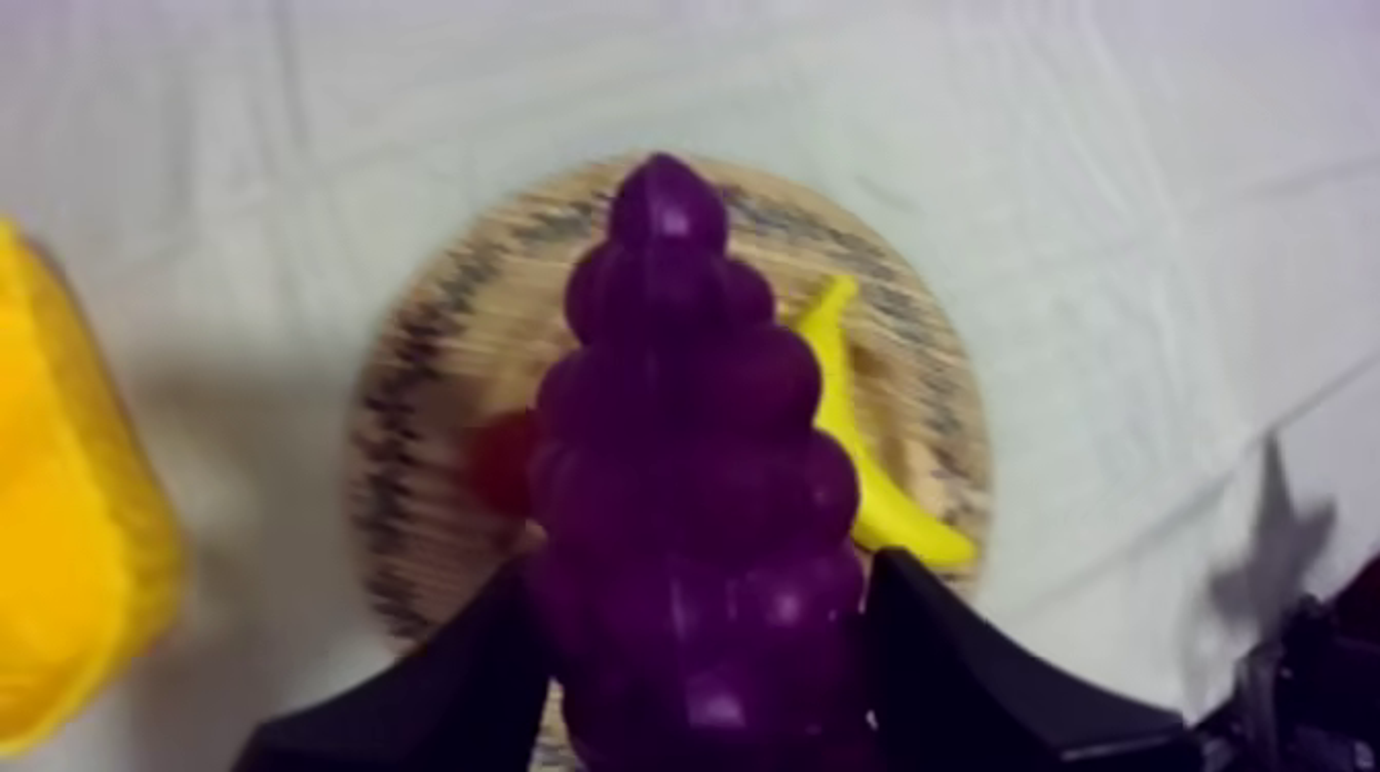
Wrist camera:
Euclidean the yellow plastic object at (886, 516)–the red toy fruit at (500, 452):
178 millimetres
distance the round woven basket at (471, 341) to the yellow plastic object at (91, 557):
243 millimetres
